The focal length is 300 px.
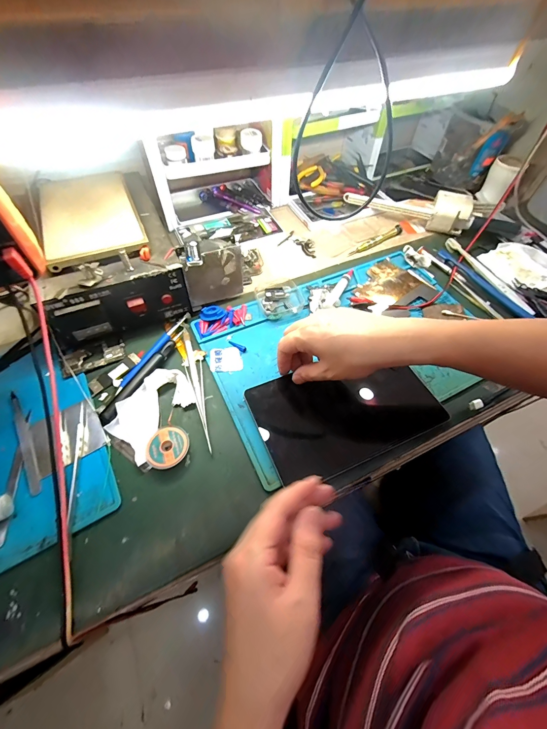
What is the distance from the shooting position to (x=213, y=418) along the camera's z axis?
0.345m

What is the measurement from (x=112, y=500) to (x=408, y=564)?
1.272 feet

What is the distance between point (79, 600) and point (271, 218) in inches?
22.64

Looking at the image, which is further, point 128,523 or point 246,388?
point 246,388

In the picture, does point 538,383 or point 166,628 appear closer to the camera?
point 538,383

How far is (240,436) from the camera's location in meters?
0.332

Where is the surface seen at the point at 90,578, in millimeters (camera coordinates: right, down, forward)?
(-158, 185, 260)

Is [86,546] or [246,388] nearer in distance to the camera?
[86,546]

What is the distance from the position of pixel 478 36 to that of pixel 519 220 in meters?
0.296

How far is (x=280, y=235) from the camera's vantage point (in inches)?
21.13

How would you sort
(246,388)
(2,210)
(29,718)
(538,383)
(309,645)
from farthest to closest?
(29,718) > (246,388) > (538,383) > (2,210) > (309,645)

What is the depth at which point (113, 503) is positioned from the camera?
0.289 meters

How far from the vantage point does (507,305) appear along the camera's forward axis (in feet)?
1.453

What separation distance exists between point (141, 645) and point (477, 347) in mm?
1029

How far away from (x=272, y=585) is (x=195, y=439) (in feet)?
0.550

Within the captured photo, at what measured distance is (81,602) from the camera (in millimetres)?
249

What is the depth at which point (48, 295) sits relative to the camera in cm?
32.0

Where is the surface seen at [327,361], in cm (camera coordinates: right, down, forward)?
(5.3, -0.3, 29.1)

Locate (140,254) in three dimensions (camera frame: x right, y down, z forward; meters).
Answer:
(-0.159, -0.131, 0.358)

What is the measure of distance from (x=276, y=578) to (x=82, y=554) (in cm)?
18.6

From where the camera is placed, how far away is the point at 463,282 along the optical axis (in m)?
0.467

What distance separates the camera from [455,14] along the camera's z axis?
285mm

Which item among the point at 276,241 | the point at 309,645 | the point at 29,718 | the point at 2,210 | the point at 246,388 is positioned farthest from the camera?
the point at 29,718
